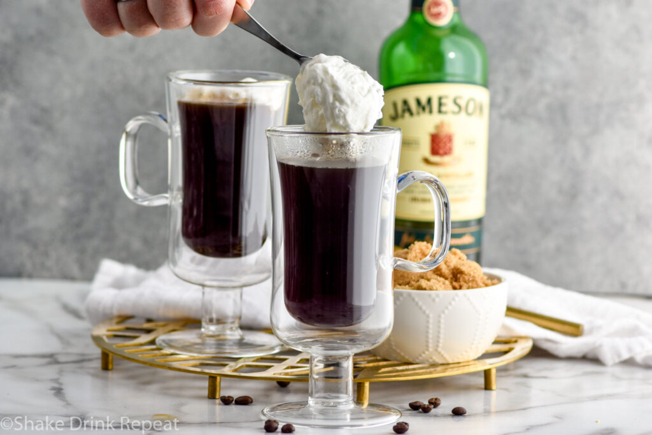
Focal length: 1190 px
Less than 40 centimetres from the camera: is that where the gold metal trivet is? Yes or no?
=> No.
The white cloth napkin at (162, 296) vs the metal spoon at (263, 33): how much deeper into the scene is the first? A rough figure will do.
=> 14 centimetres.
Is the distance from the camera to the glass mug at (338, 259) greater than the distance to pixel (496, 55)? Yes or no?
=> No.
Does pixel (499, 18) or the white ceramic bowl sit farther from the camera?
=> Pixel (499, 18).
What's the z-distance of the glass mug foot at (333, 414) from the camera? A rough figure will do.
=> 62 centimetres.
